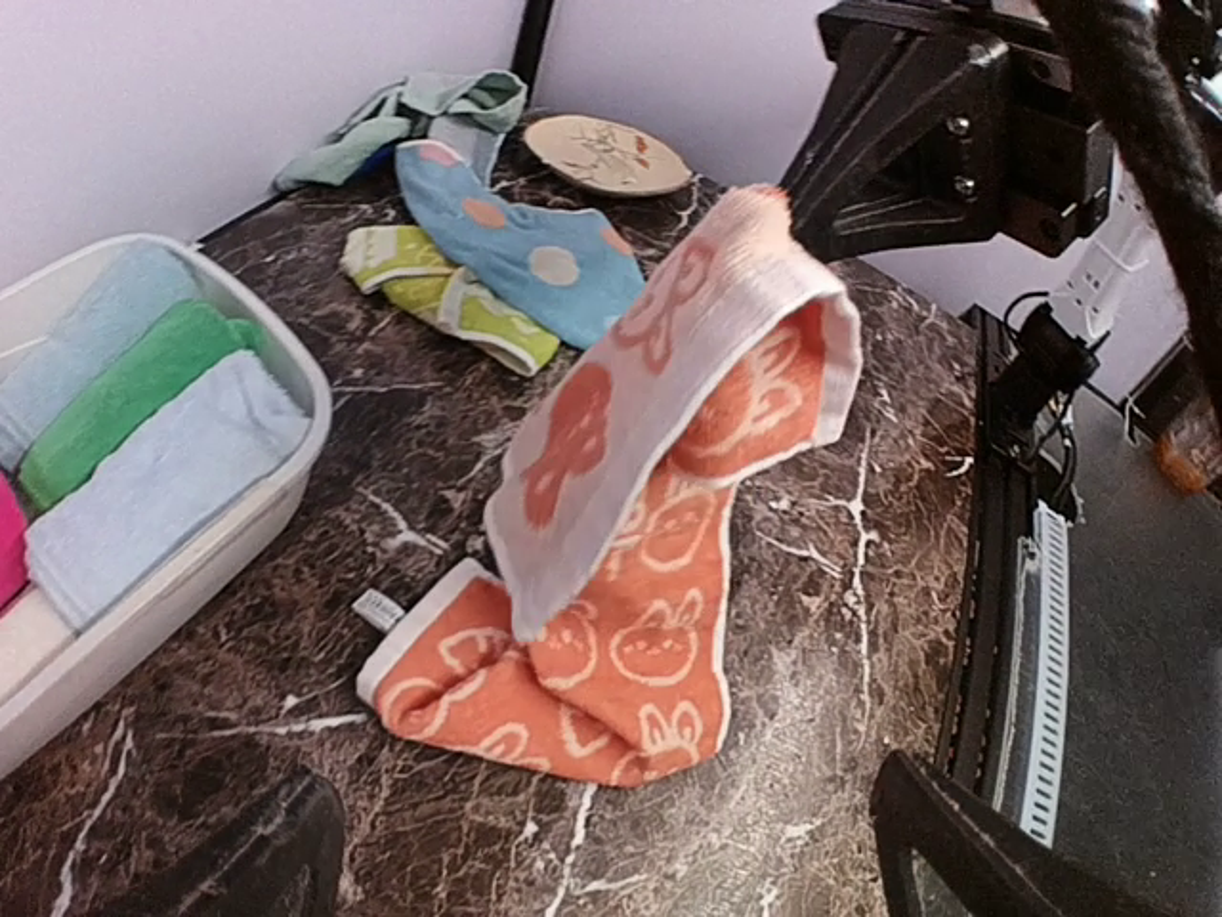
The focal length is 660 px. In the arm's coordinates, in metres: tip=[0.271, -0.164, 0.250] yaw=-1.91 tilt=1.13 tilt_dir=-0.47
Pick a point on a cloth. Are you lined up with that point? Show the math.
Cloth: at (575, 669)
Going straight down, the gripper lands at: (485, 880)
Gap right in the image: about 0.034 m
Gap up in the image: about 0.100 m
Image right, in the arm's axes = (cos(yaw), sin(yaw)) = (cos(-1.91), sin(-1.91)) = (-0.333, -0.943)
Image up, in the arm's axes = (-sin(yaw), cos(yaw)) = (0.943, -0.333)
Move = gap right * image right + gap up * image up = 0.034 * (-0.333, -0.943) + 0.100 * (0.943, -0.333) = (0.083, -0.065) m
Target = tip + move = (0.271, -0.164) + (0.083, -0.065) = (0.354, -0.229) m
Length of the move = sqrt(0.083^2 + (-0.065)^2) = 0.105 m
Lined up (within 0.02 m)? 0.105 >= 0.02, so no
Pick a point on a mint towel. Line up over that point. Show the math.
Mint towel: at (193, 335)
Going straight down, the gripper lands at: (485, 880)
Gap right in the image: about -0.202 m
Gap up in the image: about 0.245 m
Image right, in the arm's axes = (cos(yaw), sin(yaw)) = (cos(-1.91), sin(-1.91)) = (-0.333, -0.943)
Image up, in the arm's axes = (-sin(yaw), cos(yaw)) = (0.943, -0.333)
Move = gap right * image right + gap up * image up = -0.202 * (-0.333, -0.943) + 0.245 * (0.943, -0.333) = (0.298, 0.109) m
Target = tip + move = (0.271, -0.164) + (0.298, 0.109) = (0.569, -0.055) m
Length of the move = sqrt(0.298^2 + 0.109^2) = 0.317 m
Lined up to begin with (within 0.02 m)? 0.317 >= 0.02, so no
